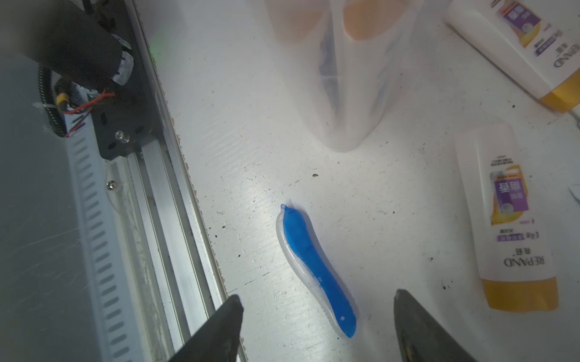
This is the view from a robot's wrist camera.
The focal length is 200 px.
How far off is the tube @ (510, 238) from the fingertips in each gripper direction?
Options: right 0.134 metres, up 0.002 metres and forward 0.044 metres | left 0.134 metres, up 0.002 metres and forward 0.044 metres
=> right 0.134 metres, up 0.002 metres and forward 0.044 metres
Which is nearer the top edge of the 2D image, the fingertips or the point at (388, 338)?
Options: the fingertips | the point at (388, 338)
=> the fingertips
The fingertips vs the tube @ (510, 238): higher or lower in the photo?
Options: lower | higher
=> lower
